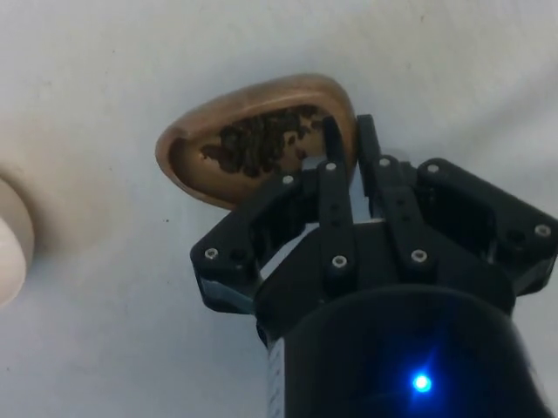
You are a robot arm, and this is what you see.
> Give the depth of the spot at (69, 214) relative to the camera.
40.2 cm
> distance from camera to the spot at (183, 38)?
32.2 cm
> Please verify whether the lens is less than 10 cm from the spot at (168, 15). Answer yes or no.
no
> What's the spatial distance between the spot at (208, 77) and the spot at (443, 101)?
14.9 cm
